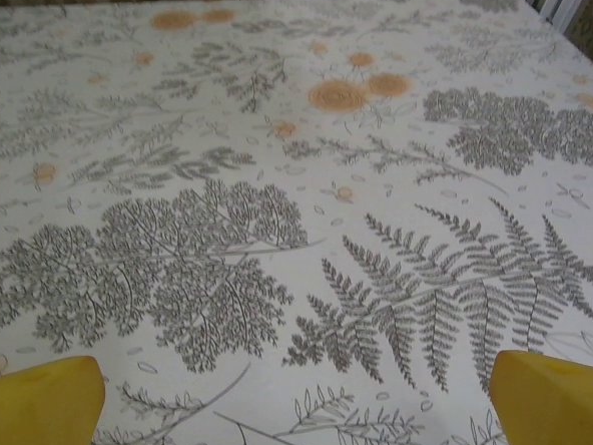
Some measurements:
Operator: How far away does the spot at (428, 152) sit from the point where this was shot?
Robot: Its depth is about 0.243 m.
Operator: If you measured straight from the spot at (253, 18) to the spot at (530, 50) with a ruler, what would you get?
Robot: That's roughly 0.239 m.
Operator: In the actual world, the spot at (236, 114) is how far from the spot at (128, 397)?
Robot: 0.182 m or so.
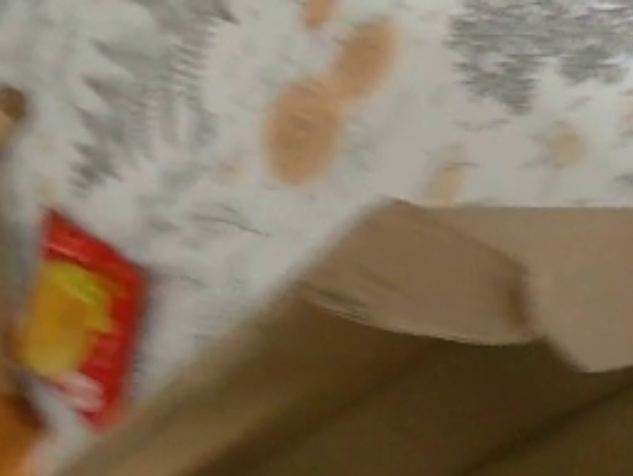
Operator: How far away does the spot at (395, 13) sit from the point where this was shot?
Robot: Its depth is about 0.376 m.
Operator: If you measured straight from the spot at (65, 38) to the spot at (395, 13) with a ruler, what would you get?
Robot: That's roughly 0.240 m.
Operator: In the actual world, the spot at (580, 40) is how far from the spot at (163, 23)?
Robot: 0.230 m or so.
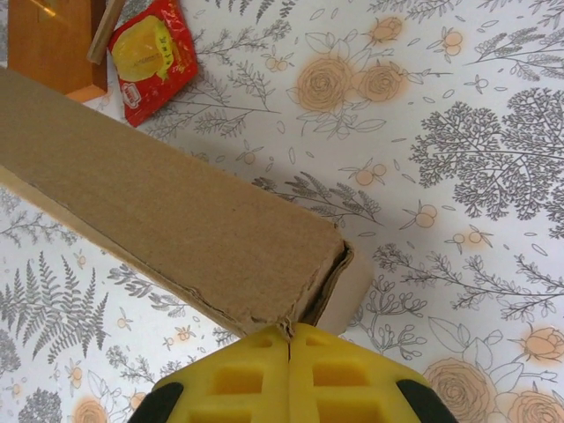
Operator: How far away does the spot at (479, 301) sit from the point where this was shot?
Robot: Its depth is about 0.202 m.
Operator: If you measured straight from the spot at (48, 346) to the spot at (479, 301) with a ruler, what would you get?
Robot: That's roughly 0.364 m.
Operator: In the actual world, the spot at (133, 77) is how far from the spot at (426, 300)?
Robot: 0.290 m or so.
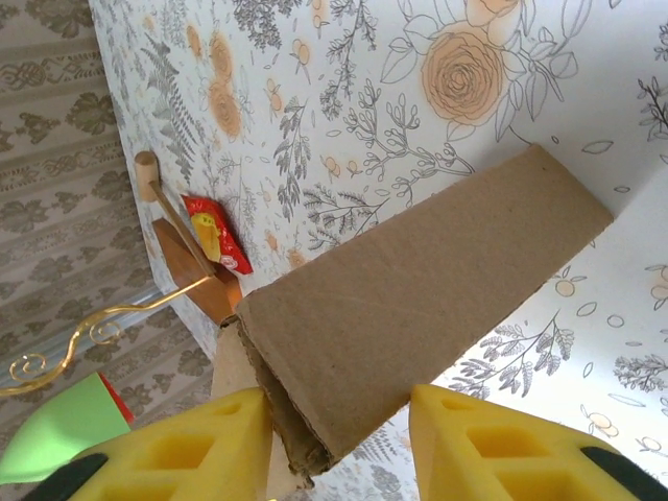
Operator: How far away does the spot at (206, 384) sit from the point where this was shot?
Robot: Its depth is about 0.874 m.
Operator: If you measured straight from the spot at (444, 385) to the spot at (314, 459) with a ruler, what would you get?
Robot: That's roughly 0.215 m.
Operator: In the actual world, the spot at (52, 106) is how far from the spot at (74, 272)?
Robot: 0.347 m or so.
